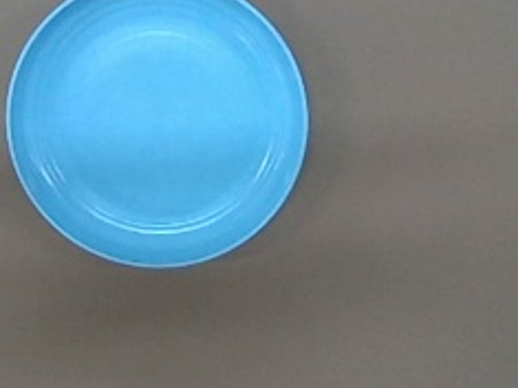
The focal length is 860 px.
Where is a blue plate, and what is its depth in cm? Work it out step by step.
Location: (157, 104)
Endpoints: (7, 119), (307, 119)
Apparent size = 307 - 7 = 300 px
Physical size ~ 19.7 cm
Depth = focal length * physical size / apparent size = 860 * 19.7 / 300 = 56.5 cm
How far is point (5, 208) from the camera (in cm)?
59.4
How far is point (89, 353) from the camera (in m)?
0.616
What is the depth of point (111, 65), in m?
0.571
